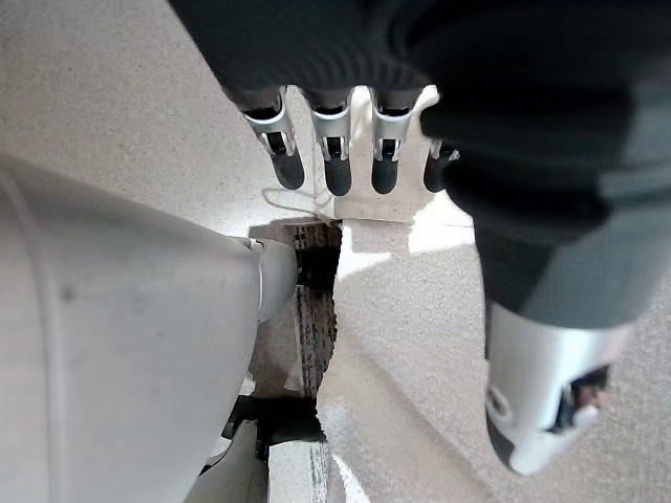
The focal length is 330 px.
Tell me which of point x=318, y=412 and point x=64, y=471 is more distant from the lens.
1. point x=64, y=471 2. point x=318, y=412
2.
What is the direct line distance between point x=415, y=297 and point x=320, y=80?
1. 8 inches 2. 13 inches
1.
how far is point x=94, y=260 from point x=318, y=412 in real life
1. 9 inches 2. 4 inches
1.
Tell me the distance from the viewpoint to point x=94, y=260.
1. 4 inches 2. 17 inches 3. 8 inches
1.
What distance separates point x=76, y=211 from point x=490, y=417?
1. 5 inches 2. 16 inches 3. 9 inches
1.
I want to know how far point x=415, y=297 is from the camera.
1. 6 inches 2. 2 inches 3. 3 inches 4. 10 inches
4.
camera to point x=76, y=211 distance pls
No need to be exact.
4 inches
